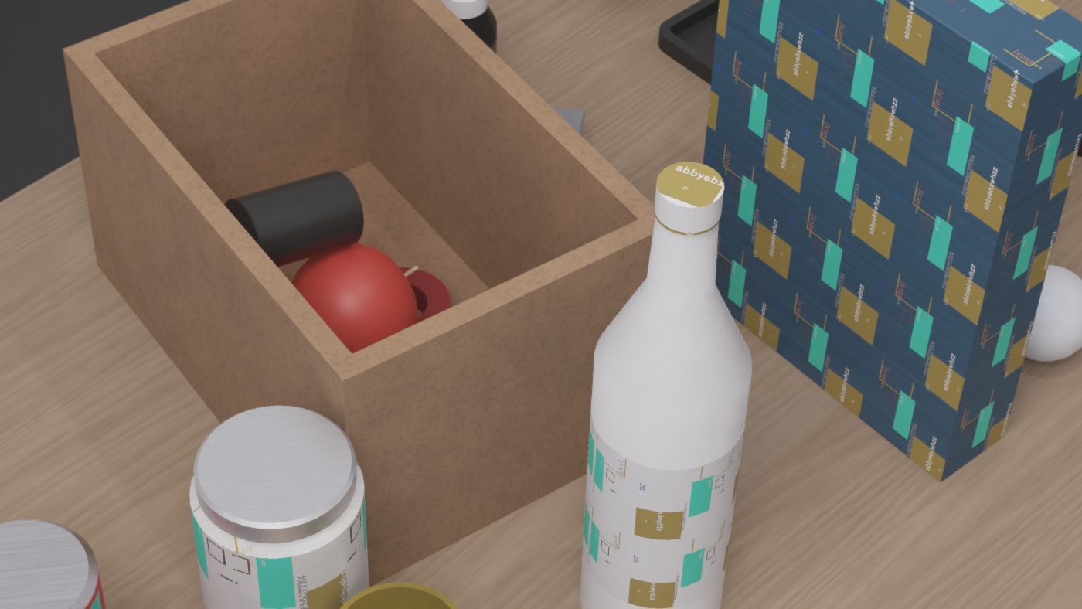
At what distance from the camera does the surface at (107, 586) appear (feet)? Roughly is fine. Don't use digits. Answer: Four feet.
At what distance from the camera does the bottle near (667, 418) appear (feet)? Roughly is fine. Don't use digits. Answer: Four feet.
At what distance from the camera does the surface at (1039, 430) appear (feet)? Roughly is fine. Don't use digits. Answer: Four feet.
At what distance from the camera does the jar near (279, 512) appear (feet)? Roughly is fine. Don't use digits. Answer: Four feet.
